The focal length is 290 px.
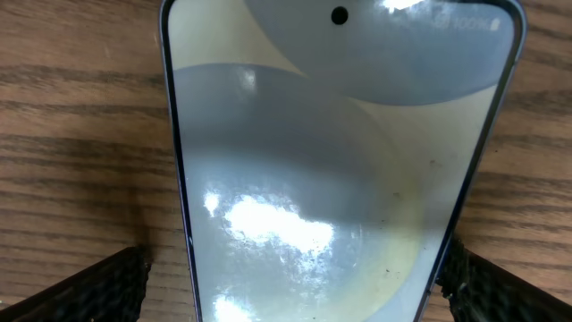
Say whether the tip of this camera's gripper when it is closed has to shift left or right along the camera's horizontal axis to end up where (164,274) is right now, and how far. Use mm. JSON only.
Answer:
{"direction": "left", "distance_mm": 42}

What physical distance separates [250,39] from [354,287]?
0.081 m

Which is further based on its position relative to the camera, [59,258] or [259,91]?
[59,258]

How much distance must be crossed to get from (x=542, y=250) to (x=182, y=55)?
0.122 metres

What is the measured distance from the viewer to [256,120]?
0.073m

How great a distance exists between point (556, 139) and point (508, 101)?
1.9 centimetres

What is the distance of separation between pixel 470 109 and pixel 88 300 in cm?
9.8

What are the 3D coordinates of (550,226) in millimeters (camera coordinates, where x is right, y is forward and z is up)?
(82, 89, -20)

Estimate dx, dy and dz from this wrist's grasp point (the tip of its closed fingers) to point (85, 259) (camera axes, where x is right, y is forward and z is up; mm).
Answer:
(-70, 6, -1)

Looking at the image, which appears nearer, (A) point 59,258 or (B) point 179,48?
(B) point 179,48

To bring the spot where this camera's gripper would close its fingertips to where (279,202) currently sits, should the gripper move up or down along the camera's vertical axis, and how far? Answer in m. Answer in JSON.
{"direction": "up", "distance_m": 0.022}

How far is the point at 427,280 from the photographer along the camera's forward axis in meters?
0.094

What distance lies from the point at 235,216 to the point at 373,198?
4.0 centimetres

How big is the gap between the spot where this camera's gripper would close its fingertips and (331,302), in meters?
0.022

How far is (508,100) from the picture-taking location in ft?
0.238

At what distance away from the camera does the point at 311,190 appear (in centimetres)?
8.1

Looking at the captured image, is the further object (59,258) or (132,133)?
(59,258)

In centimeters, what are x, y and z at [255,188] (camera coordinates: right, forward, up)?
(-0.9, 8.2, -0.7)

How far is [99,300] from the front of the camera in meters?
0.065

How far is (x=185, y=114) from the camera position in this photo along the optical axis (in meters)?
0.074

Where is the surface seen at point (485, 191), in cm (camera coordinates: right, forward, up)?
(5.8, 8.4, -0.9)

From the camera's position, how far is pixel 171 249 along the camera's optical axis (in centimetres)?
9.8

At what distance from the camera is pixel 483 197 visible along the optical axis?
0.279ft

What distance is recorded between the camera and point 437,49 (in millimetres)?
65
